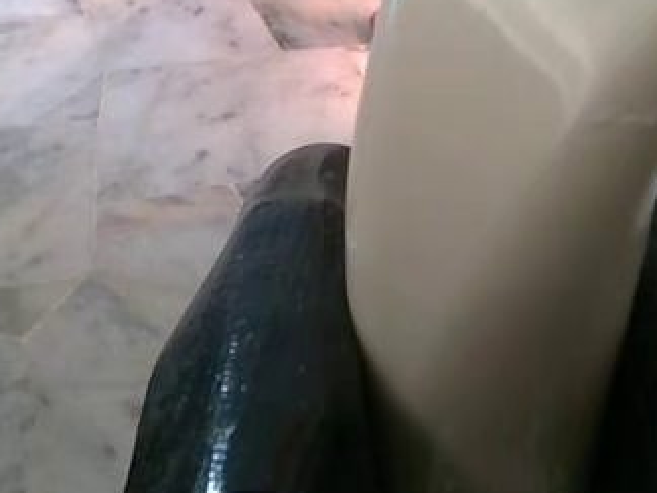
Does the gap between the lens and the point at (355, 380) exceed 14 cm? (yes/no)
no
